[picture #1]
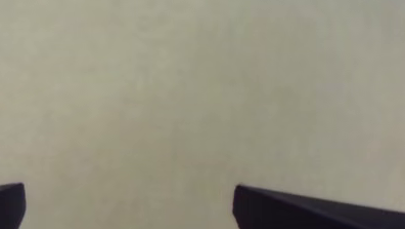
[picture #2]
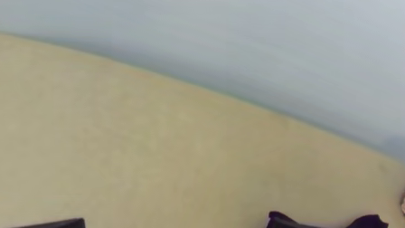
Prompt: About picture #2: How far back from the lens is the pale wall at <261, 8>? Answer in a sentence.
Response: It's roughly 46.6 centimeters from the lens.

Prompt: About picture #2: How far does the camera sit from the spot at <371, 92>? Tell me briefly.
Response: Roughly 59.6 centimeters from the viewpoint.

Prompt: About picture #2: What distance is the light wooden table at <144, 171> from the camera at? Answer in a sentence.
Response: It's about 42.9 centimeters away.

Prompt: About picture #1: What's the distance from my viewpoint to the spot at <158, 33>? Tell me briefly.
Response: Looks like 29.3 centimeters.

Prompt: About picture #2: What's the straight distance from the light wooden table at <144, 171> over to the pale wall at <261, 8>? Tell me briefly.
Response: approx 30.4 centimeters

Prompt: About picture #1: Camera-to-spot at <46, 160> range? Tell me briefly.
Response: Roughly 23.6 centimeters from the viewpoint.

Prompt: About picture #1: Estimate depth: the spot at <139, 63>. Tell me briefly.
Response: Roughly 28.1 centimeters.

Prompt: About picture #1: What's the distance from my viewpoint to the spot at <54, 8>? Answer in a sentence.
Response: The depth is 25.9 centimeters.

